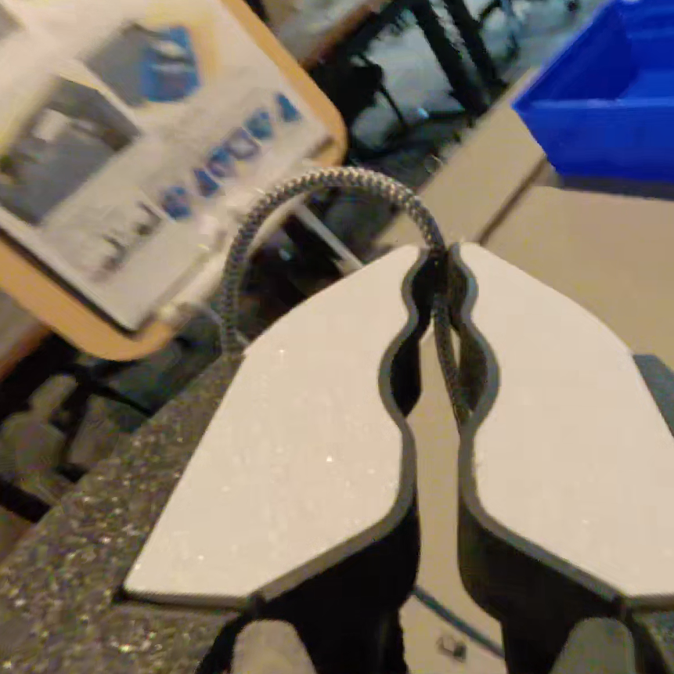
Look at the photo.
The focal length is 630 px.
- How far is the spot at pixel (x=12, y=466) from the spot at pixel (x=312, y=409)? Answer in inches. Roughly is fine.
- 126 inches.
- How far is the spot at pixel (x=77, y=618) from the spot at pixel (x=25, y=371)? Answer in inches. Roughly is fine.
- 74 inches.
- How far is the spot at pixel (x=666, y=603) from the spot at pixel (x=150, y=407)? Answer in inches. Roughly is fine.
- 104 inches.
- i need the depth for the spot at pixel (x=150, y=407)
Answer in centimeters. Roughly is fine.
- 260 centimeters.
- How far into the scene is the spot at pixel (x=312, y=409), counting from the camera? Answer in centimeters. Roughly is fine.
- 9 centimeters.
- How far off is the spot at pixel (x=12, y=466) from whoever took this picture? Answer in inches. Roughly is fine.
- 116 inches.
